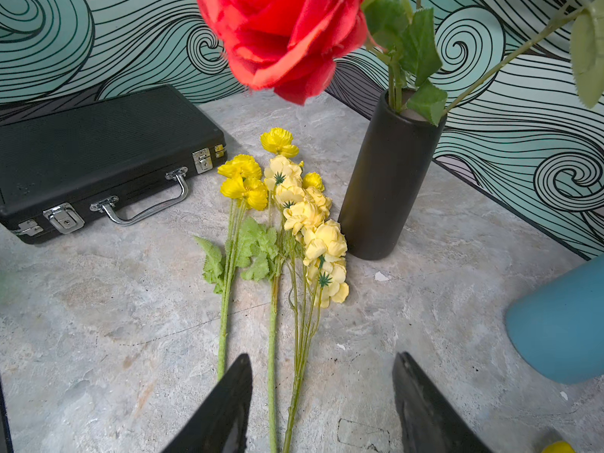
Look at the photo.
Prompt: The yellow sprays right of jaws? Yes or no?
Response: No.

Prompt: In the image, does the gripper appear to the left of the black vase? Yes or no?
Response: Yes.

